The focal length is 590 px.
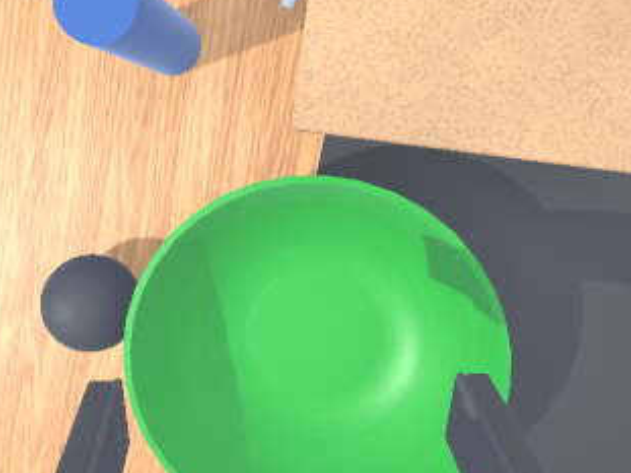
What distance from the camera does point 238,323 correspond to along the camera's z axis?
26.8 centimetres

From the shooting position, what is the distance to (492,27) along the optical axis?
0.19m

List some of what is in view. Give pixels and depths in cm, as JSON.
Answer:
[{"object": "box", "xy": [516, 51], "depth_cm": 19.1}, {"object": "ball", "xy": [88, 303], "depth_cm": 23.0}, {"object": "bowl", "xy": [311, 356], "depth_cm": 27.0}, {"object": "cylinder", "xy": [122, 15], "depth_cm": 16.9}]

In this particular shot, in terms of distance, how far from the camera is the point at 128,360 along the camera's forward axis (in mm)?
230

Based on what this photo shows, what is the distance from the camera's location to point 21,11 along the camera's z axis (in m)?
0.25

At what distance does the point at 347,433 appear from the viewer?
0.27 m

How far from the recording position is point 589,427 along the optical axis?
276mm
